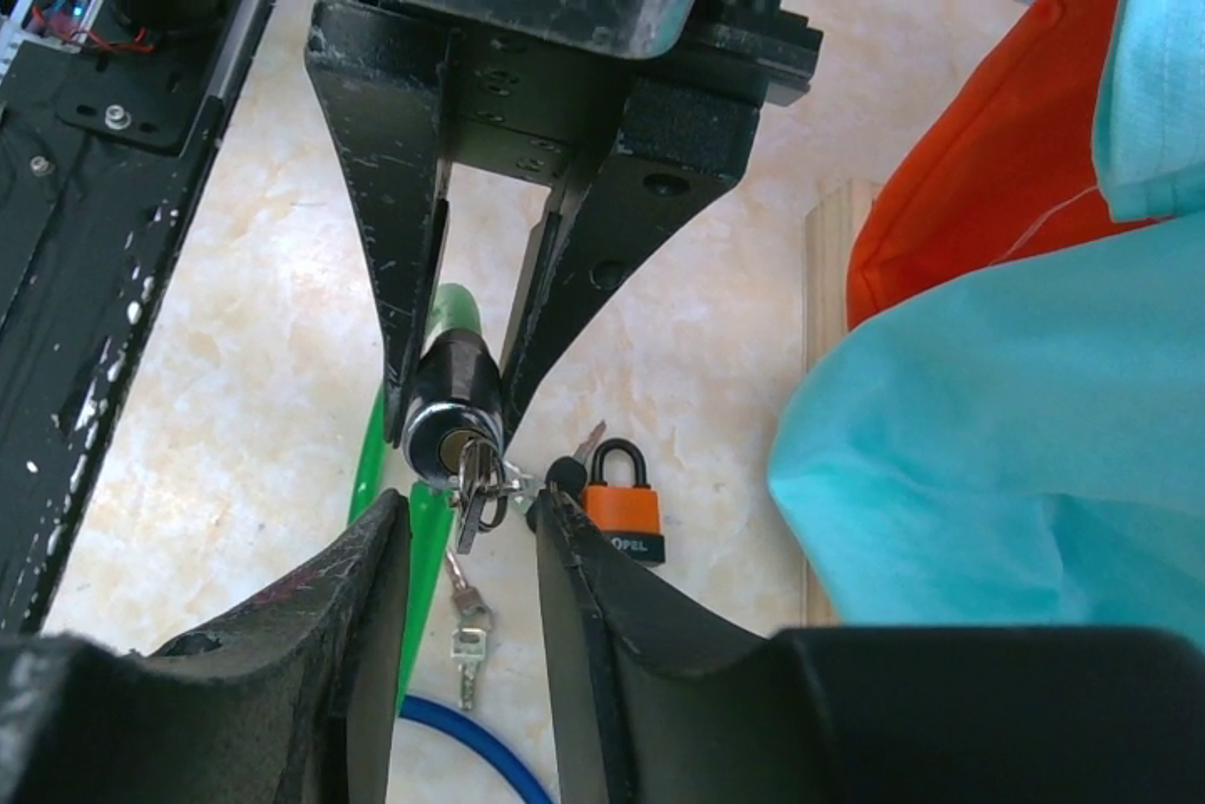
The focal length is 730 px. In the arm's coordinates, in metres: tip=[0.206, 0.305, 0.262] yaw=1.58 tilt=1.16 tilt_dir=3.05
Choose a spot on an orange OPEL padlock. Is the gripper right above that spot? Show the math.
Orange OPEL padlock: pixel (623, 506)
Going straight down, the gripper lands at: (478, 506)
Offset right in the picture ≈ 0.128 m
Offset up in the picture ≈ 0.038 m
Picture right, in the arm's axes = (cos(yaw), sin(yaw)) = (cos(1.58), sin(1.58)) = (-0.009, 1.000)
Picture up, in the arm's axes = (-sin(yaw), cos(yaw)) = (-1.000, -0.009)
Move = offset right × picture right + offset up × picture up = 0.128 × (-0.009, 1.000) + 0.038 × (-1.000, -0.009) = (-0.039, 0.128) m
New position = tip + move = (0.206, 0.305) + (-0.039, 0.128) = (0.167, 0.433) m
Length of the move = √((-0.039)² + 0.128²) = 0.134 m
Lined up (within 0.02 m)? 0.134 ≥ 0.02, so no
